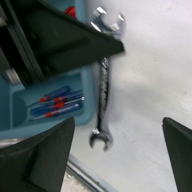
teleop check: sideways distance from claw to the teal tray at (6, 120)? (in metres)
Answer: 0.303 m left, more or less.
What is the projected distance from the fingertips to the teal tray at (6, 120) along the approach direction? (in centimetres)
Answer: Estimated 15.3 cm.
